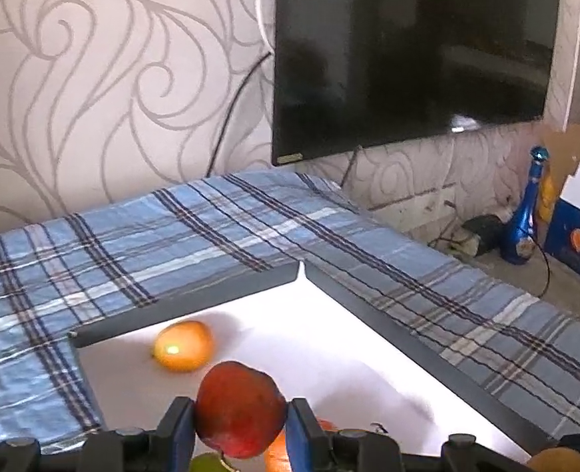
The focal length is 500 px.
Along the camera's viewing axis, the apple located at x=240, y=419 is 135 millimeters out.
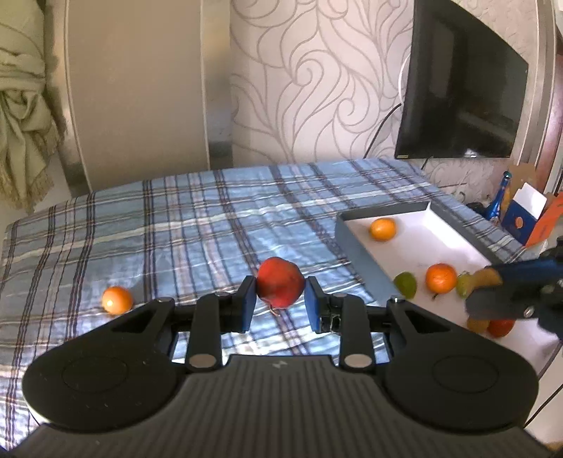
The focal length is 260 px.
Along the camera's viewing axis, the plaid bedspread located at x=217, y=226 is 368 millimeters out.
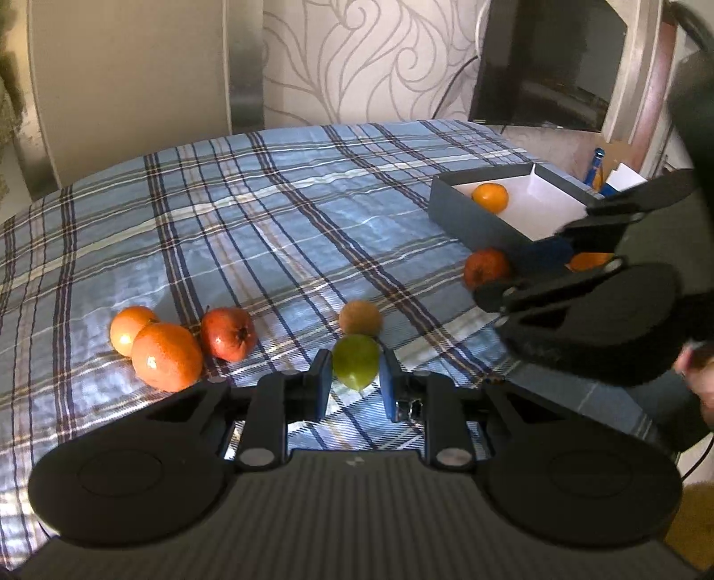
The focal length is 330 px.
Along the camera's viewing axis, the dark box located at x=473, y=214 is 246 millimeters out.
